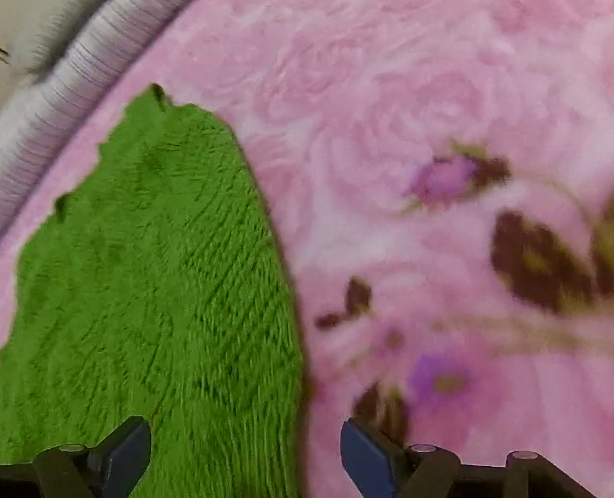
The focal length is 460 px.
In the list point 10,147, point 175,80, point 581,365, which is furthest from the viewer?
point 10,147

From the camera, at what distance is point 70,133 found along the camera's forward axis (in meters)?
0.712

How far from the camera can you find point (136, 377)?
0.263 m

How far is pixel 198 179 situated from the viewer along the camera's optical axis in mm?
321

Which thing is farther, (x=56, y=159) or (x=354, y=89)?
(x=56, y=159)

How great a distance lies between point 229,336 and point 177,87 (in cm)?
37.1

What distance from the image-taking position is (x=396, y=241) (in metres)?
0.209

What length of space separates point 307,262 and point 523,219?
11.2 centimetres

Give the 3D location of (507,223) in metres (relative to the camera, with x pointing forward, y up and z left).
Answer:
(0.177, 0.012, -0.081)

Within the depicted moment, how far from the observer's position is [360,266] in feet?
0.707

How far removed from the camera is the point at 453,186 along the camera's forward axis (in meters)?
0.204

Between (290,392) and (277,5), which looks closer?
(290,392)

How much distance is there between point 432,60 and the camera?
0.255 m

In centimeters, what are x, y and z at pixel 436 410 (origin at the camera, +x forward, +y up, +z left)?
(15.9, -5.7, -4.9)

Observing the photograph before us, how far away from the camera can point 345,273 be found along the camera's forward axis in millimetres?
219

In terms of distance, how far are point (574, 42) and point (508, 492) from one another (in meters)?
0.220

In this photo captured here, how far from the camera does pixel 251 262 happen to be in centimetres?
25.0

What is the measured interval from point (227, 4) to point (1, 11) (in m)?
1.659

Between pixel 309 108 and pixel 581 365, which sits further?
pixel 309 108

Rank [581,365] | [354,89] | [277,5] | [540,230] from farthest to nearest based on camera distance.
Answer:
[277,5] → [354,89] → [540,230] → [581,365]

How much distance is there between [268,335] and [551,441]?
0.449 ft

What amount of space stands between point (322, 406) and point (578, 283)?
0.380ft

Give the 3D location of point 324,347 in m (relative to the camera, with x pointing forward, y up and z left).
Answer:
(0.205, -0.044, -0.008)
